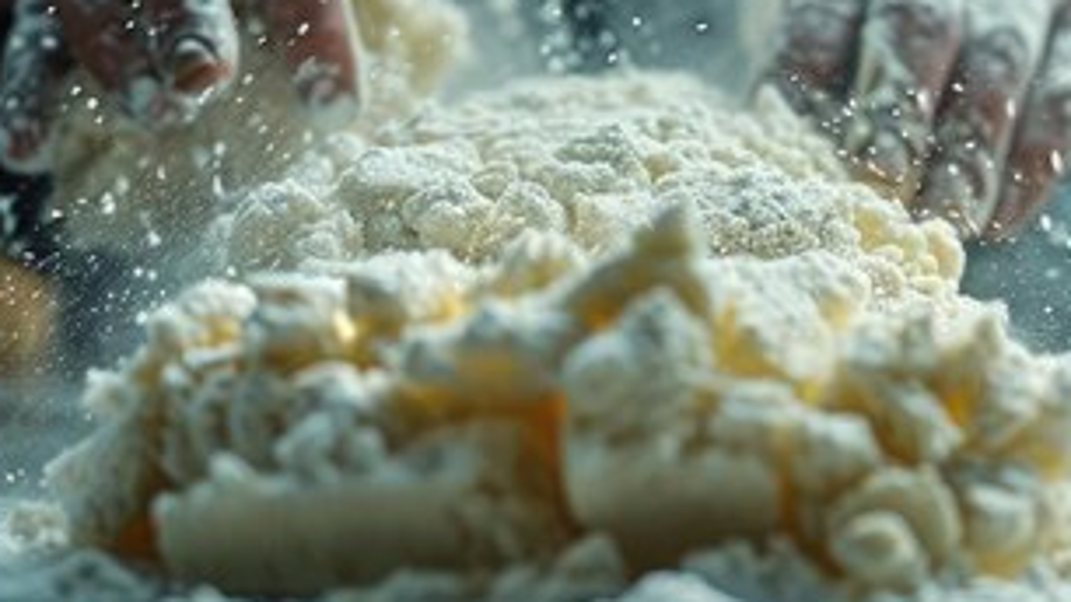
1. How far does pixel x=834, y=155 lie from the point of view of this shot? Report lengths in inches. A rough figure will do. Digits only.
49
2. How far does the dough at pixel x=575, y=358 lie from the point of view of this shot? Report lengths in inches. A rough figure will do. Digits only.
37
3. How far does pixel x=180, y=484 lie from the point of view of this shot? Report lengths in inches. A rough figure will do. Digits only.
40
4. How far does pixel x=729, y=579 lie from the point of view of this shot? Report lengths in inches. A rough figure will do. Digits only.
37
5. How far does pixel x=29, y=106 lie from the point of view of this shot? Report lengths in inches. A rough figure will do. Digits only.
50
